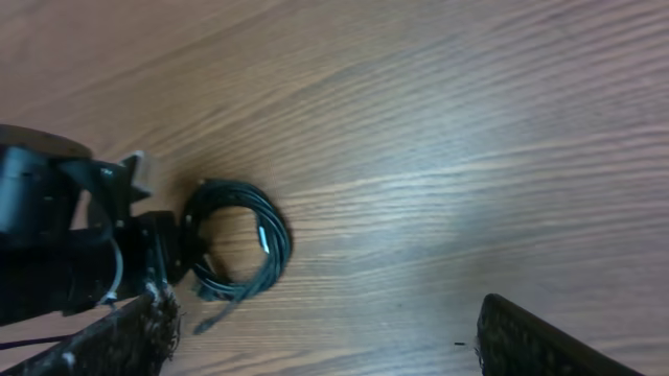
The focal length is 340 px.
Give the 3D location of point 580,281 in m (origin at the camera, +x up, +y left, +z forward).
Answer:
(-0.078, -0.205, 0.277)

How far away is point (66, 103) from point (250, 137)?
0.32 metres

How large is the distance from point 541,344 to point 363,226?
27.0 cm

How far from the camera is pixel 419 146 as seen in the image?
1.065ft

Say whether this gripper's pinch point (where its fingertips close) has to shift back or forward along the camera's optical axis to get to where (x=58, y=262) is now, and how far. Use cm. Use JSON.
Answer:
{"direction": "forward", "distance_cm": 13.3}

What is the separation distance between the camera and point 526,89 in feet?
0.98

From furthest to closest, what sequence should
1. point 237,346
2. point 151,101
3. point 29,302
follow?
point 151,101, point 237,346, point 29,302

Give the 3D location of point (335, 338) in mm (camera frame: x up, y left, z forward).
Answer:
(-154, -4, 341)

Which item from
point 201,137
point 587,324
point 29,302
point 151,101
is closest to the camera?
point 29,302

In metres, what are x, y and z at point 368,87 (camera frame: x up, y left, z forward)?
(0.101, -0.038, 0.345)

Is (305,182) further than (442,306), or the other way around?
(305,182)

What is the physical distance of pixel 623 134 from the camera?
0.27 metres

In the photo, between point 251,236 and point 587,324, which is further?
point 251,236

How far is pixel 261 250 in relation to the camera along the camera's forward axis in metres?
0.37

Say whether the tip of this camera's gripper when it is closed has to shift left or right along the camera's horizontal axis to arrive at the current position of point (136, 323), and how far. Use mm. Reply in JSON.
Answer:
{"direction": "left", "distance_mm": 44}

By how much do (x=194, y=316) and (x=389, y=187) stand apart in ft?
0.90

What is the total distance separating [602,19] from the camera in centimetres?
28.2

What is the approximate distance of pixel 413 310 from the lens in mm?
318

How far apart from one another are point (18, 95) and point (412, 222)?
0.63 m

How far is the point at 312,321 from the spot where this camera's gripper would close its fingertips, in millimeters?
277

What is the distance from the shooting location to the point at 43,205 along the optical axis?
8.00 inches

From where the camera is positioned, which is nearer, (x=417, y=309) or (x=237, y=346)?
(x=417, y=309)

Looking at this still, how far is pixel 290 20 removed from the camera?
379mm

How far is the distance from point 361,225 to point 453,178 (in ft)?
0.32

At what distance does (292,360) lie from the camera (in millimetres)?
355

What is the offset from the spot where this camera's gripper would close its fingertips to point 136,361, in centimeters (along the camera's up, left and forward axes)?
(-0.5, 4.4, -1.8)

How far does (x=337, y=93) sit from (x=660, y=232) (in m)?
0.30
